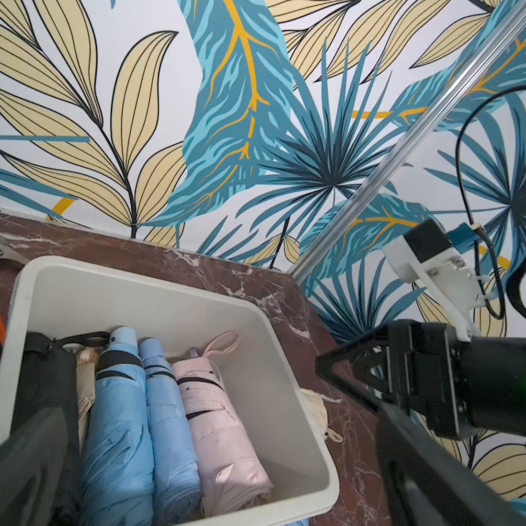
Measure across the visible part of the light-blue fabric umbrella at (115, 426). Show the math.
Actual size: about 5.2 cm
Opposite edges: (89, 425), (148, 428)
Apparent size = sqrt((148 - 89)^2 + (428 - 425)^2) = 59 px
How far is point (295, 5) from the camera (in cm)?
52.2
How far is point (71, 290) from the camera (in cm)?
31.5
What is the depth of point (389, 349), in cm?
22.8
